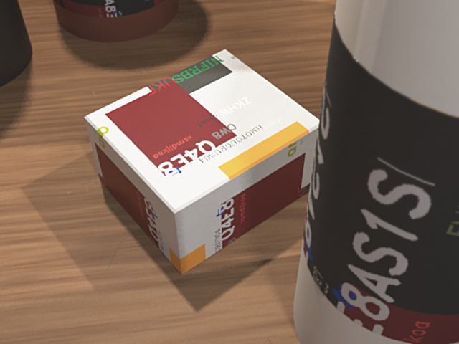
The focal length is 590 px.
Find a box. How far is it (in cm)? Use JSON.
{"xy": [204, 155], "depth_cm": 20.1}
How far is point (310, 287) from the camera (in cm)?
16.8
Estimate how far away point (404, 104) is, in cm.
10.2
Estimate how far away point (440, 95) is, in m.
0.10
